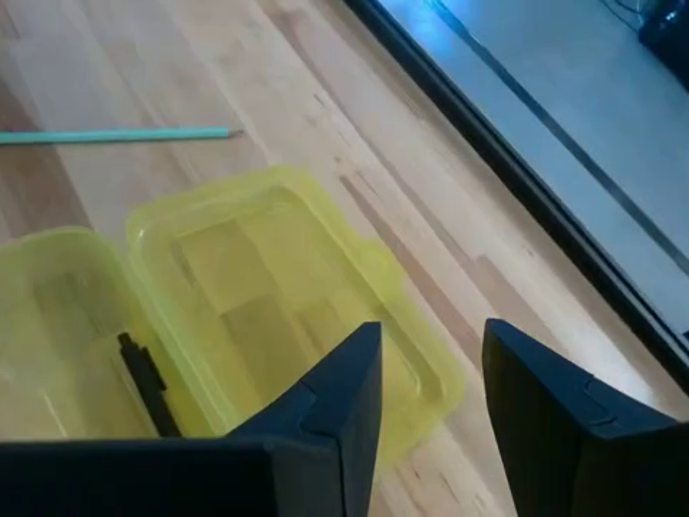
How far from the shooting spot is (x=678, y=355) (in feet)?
1.114

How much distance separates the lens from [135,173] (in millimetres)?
353

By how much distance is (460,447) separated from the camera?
28.7cm

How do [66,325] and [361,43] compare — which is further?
[361,43]

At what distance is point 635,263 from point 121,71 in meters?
1.619

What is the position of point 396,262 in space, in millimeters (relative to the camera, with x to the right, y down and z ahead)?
(41, 3, 350)

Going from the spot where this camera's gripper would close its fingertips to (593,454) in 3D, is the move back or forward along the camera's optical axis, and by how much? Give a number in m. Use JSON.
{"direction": "back", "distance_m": 0.054}

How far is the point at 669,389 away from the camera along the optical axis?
0.332 metres

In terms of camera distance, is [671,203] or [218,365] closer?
[218,365]

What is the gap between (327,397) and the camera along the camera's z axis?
0.069 m

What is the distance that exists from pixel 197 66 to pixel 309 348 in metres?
0.276

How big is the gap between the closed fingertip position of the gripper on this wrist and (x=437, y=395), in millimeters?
211

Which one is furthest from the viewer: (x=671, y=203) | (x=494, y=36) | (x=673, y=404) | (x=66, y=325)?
(x=494, y=36)

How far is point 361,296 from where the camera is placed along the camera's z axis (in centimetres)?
33.1

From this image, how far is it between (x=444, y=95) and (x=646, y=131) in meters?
1.947

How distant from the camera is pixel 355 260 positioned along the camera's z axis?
345mm

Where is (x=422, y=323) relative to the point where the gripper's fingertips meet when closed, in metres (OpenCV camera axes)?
(0.036, 0.028, 0.220)

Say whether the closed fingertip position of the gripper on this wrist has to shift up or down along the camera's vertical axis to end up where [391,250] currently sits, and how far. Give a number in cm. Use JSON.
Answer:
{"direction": "up", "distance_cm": 2.4}

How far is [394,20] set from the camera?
487 millimetres

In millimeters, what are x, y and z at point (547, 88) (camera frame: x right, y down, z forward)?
(886, -740, 1944)

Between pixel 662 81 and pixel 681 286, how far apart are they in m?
1.232

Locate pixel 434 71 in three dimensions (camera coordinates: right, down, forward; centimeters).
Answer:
(9.0, -18.7, 45.6)

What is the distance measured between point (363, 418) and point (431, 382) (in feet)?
0.797

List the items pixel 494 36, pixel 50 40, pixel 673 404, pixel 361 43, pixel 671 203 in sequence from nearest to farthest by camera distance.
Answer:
pixel 673 404, pixel 50 40, pixel 361 43, pixel 671 203, pixel 494 36

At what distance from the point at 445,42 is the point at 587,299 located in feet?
6.275

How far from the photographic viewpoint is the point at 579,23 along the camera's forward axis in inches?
89.10
